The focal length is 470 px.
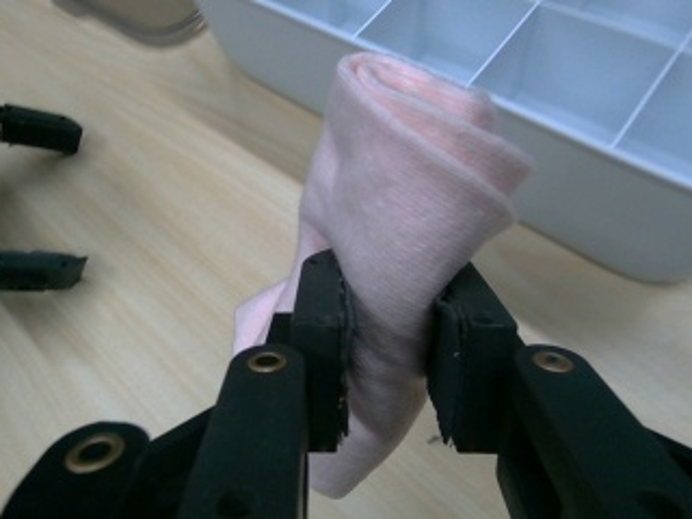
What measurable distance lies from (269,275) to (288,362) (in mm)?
173

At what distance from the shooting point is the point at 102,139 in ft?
0.973

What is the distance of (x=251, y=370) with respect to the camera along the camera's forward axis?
0.066m

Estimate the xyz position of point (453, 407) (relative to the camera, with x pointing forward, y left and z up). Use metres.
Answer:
(0.077, -0.017, -0.024)

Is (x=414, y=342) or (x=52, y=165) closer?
(x=414, y=342)

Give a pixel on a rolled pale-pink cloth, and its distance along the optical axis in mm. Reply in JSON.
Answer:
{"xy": [405, 217], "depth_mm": 78}

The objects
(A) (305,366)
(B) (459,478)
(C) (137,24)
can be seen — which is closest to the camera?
(A) (305,366)

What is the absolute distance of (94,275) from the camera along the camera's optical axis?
10.01 inches

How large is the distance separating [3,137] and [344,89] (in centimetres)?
27.2

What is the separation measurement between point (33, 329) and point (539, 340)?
25.3 centimetres

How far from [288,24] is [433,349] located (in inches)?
6.92

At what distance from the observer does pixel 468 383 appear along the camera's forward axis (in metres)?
0.074

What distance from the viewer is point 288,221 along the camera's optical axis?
249 mm

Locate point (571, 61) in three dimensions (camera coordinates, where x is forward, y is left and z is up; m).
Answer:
(0.224, -0.108, 0.095)

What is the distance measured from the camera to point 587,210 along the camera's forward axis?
18.5 centimetres

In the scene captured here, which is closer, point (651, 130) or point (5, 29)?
point (651, 130)

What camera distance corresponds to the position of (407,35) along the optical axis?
0.835ft

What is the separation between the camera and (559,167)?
173 mm
